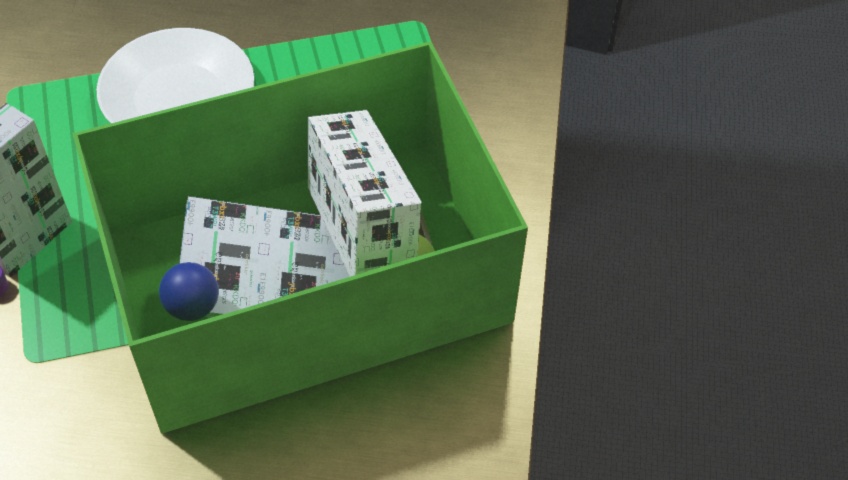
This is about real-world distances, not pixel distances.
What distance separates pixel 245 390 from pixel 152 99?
0.436 m

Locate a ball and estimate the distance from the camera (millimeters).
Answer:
(189, 291), 1125 millimeters

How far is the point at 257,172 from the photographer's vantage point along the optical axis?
132.6 cm

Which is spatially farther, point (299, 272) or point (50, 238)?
point (50, 238)

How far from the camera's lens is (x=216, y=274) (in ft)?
3.925

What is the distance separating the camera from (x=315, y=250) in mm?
1236

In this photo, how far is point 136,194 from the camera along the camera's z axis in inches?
50.49

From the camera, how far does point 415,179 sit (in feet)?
4.493

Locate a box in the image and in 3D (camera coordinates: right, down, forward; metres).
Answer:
(361, 192), at (-0.060, -0.045, 1.140)

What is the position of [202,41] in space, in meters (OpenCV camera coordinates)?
(-0.273, -0.245, 1.471)

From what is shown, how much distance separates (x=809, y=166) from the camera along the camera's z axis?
238.6cm

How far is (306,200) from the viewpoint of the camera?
4.427 ft

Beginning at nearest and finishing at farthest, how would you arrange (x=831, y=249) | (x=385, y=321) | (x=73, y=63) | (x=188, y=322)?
1. (x=385, y=321)
2. (x=188, y=322)
3. (x=73, y=63)
4. (x=831, y=249)

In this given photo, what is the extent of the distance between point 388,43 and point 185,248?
0.441 metres

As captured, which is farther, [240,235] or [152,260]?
[152,260]

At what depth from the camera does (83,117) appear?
142.0 centimetres

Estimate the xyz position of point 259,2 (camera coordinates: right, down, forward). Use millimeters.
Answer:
(-212, -307, 1541)

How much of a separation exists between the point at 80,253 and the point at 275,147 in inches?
9.57

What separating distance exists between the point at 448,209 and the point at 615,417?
0.842 metres
